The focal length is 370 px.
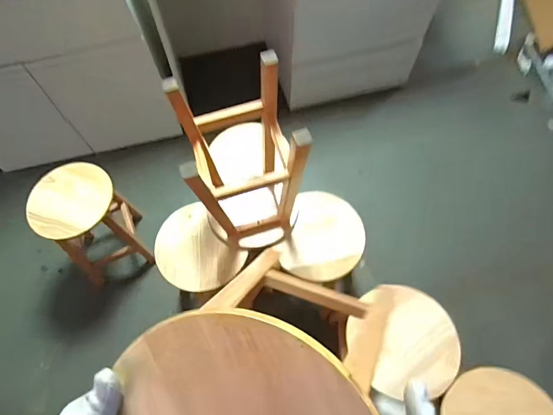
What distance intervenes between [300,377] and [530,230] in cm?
159.0

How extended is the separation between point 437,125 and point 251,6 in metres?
1.074

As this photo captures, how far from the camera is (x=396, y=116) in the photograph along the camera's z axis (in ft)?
5.971

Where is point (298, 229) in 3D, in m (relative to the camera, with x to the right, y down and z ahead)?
(0.063, 0.066, 1.116)

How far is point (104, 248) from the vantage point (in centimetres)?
139.1

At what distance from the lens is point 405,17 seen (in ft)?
5.871

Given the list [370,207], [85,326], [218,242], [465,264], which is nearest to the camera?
[218,242]

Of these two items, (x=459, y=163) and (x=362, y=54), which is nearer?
(x=459, y=163)

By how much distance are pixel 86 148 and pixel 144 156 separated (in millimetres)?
291

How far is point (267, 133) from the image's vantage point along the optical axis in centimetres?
97.6

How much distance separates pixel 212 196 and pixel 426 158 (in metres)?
1.276

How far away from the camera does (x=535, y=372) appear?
147.6 cm

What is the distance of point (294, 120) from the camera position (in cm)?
188.8

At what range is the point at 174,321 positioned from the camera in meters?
0.341

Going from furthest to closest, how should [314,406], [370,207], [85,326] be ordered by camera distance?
[370,207] > [85,326] > [314,406]

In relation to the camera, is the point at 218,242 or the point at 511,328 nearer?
the point at 218,242

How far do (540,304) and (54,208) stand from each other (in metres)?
1.824

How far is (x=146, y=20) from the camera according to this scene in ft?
4.111

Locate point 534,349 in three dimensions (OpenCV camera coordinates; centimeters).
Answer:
(99.7, 55.2, 150.0)

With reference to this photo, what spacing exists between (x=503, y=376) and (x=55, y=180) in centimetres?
139.1

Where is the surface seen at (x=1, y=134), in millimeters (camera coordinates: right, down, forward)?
(-1167, -311, 1501)

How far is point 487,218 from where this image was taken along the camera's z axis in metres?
1.627
